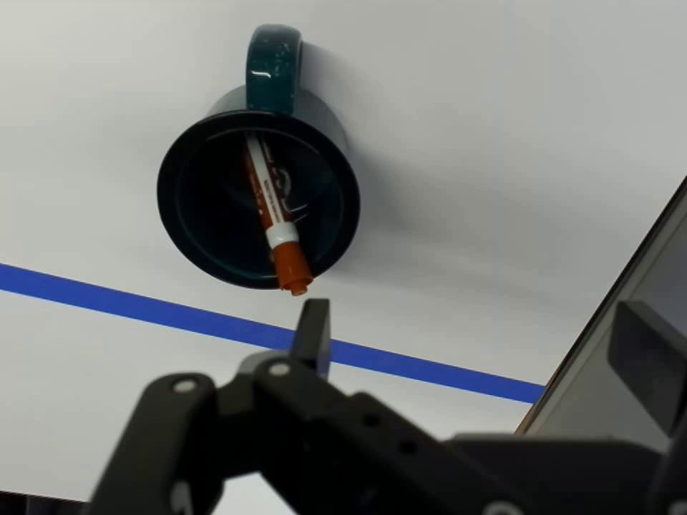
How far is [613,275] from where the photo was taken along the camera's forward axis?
16.33 inches

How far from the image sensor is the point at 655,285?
4.067ft

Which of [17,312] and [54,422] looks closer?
[17,312]

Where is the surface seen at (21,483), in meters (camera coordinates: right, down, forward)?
(-0.310, 0.218, 0.523)

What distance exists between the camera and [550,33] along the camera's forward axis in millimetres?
321

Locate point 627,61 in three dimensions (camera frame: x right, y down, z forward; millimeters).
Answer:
(183, -127, 331)

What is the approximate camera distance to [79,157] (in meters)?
0.357

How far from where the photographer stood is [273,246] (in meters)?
0.287

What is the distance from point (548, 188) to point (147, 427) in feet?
1.125

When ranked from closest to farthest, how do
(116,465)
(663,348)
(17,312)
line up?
1. (116,465)
2. (663,348)
3. (17,312)

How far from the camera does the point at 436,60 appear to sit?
328mm

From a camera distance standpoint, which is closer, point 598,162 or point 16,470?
point 598,162

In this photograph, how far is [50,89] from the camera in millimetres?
333

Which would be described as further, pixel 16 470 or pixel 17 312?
pixel 16 470

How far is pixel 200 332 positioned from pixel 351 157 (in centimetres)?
19.4

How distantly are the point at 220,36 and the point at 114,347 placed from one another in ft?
0.870

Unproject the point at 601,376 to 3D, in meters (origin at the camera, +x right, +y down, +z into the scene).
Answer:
(0.674, 0.311, 1.338)

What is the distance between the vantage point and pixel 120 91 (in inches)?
13.19

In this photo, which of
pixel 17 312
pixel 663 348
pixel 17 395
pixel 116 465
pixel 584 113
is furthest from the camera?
pixel 17 395

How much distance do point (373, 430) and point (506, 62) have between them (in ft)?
0.991

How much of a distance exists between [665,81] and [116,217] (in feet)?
1.266

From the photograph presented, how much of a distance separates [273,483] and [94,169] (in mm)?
309

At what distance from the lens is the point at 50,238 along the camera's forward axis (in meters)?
0.387
